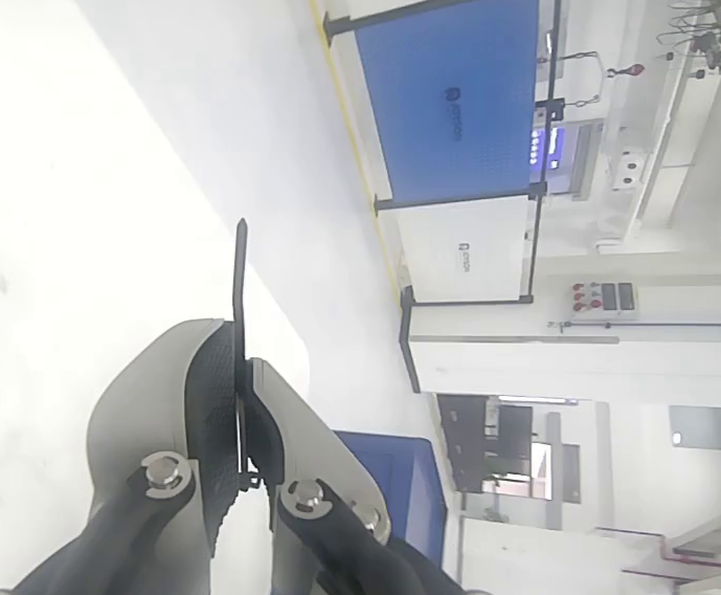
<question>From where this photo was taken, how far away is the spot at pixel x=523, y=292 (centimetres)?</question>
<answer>453.9 centimetres.</answer>
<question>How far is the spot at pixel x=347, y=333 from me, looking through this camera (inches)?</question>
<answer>127.3 inches.</answer>
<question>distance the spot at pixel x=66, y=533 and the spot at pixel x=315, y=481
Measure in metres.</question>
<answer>0.269 metres.</answer>
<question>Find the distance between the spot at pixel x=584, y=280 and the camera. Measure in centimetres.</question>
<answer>452.8 centimetres.</answer>
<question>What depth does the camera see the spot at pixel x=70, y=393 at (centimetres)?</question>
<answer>28.0 centimetres.</answer>
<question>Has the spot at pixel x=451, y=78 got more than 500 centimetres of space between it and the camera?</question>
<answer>No.</answer>
